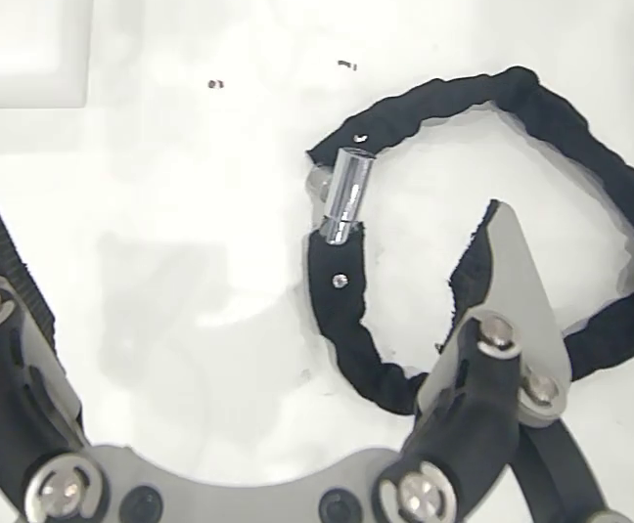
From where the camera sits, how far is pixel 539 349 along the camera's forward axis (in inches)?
3.86

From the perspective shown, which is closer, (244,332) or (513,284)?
(513,284)

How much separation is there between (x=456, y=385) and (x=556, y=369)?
22 mm

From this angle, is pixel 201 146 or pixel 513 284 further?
pixel 201 146

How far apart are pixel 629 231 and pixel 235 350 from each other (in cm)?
24.2

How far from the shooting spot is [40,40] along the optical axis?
20.4 centimetres

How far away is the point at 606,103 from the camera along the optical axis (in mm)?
304

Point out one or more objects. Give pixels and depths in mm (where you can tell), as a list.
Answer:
- chain lock (623, 186)
- lock cylinder (346, 194): 230 mm

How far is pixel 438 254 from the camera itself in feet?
0.914

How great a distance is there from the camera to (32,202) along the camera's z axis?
238 millimetres

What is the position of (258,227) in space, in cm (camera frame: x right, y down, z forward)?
(-3.2, -1.9, 26.0)

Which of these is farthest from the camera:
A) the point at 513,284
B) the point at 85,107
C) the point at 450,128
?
the point at 450,128

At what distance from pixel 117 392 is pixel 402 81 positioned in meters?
0.238

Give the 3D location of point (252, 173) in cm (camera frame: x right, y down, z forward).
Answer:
(-3.6, -4.9, 26.0)

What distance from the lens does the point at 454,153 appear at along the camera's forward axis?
0.284m

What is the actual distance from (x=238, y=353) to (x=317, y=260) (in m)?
0.065

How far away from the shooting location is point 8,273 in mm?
87

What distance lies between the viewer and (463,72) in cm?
28.8
